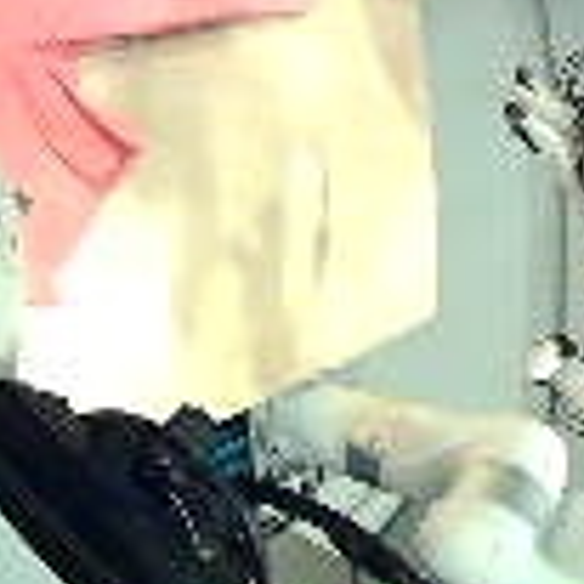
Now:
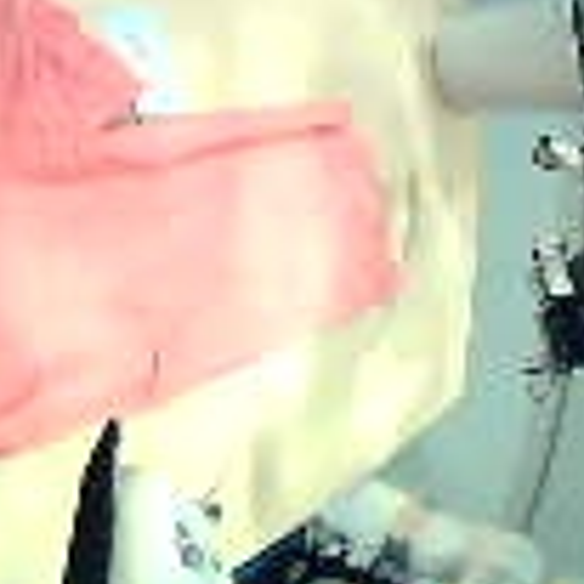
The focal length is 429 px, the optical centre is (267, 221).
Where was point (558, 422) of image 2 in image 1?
hidden
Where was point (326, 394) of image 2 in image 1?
[246, 236]
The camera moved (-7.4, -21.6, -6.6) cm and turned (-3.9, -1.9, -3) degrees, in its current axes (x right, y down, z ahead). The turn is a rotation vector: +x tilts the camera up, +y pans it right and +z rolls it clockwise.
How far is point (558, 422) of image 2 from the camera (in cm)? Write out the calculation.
Match in image 1: hidden, so can't triangulate
Depth: about 101.7 cm
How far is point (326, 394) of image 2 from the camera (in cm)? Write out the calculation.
Match in image 1: (246, 236)
Lens distortion: too large to triangulate
Depth: about 47.8 cm
